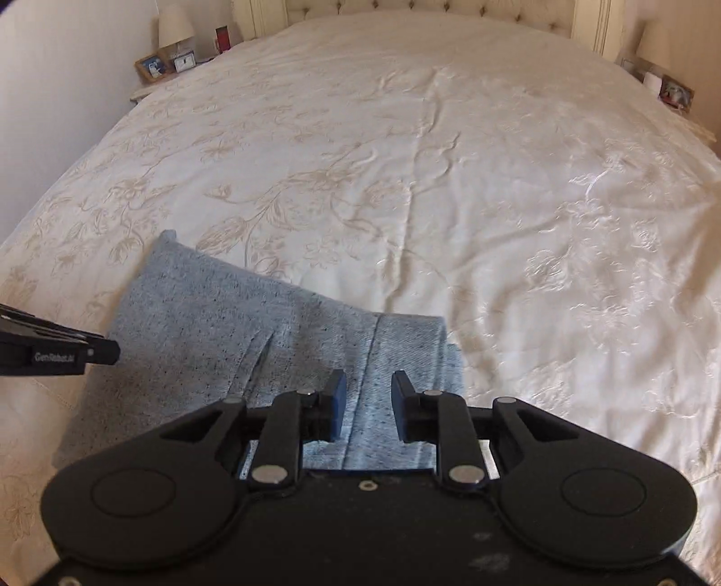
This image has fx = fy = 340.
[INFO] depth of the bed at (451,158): 15.6 inches.
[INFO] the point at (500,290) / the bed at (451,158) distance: 8.2 inches.
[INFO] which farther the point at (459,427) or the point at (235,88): The point at (235,88).
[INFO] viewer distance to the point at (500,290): 11.0 inches.
